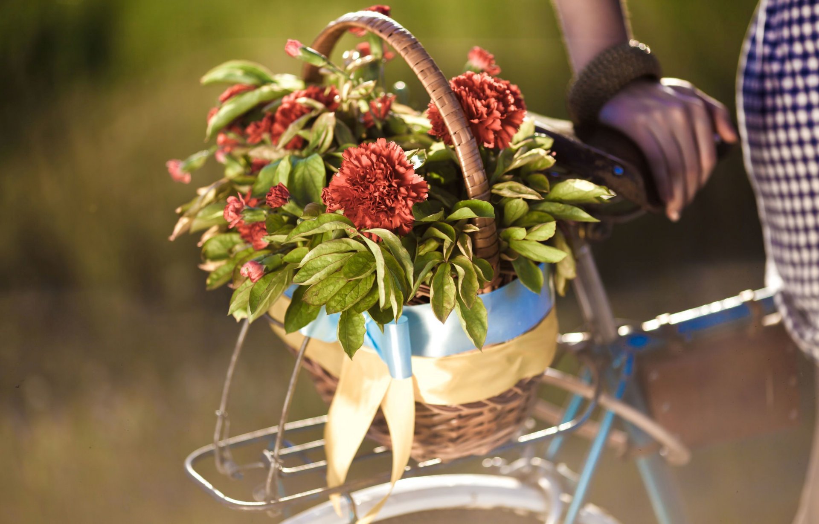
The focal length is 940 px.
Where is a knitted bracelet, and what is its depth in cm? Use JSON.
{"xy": [608, 79], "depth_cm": 87.5}
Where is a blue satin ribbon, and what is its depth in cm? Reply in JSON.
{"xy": [450, 333], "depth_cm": 73.1}
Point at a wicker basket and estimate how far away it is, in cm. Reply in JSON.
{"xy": [431, 418], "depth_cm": 77.5}
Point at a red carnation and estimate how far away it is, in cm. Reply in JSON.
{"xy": [376, 187], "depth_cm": 67.9}
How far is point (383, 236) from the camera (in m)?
0.682
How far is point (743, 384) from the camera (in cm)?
97.8
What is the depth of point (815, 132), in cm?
90.4
